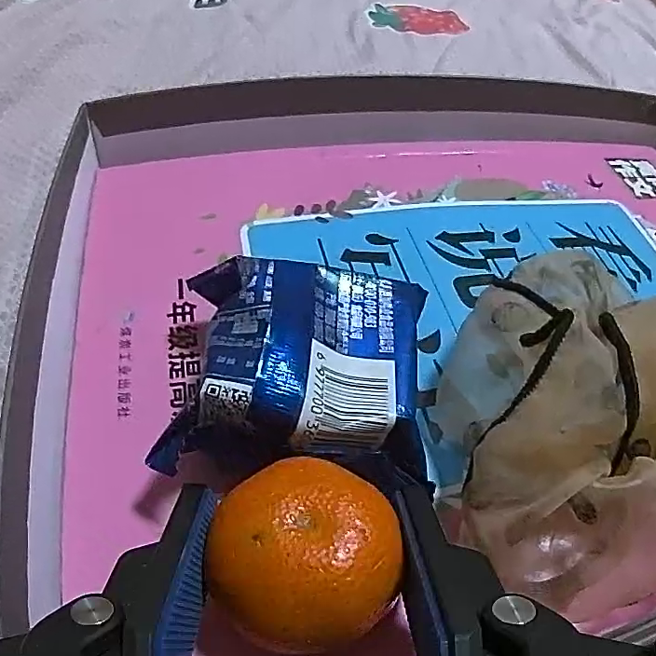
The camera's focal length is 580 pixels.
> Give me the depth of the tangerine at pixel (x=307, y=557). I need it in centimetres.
9.3
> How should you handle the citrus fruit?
Grip it gently but firmly so that you don't bruise it or let it roll away.
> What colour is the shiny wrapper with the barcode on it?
The shiny wrapper is dark blue.
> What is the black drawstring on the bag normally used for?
It is used to pull the bag's opening closed.
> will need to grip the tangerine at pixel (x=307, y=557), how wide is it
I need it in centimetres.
3.6
